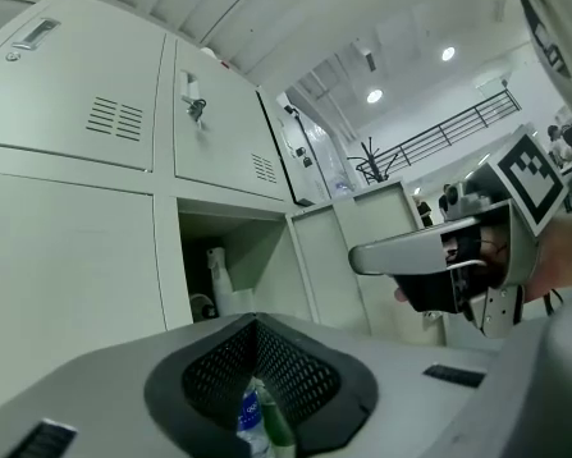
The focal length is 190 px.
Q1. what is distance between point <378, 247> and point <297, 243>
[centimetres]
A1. Approximately 27.0 cm.

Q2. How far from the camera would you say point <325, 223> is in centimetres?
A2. Roughly 40.1 cm from the viewpoint.

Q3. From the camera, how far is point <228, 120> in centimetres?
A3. About 35.5 cm from the camera.

